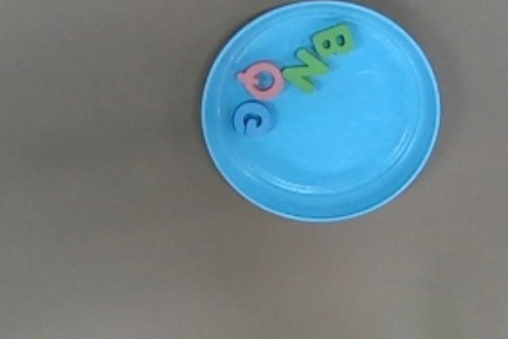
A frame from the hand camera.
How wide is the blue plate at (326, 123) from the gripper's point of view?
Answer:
0.197 metres
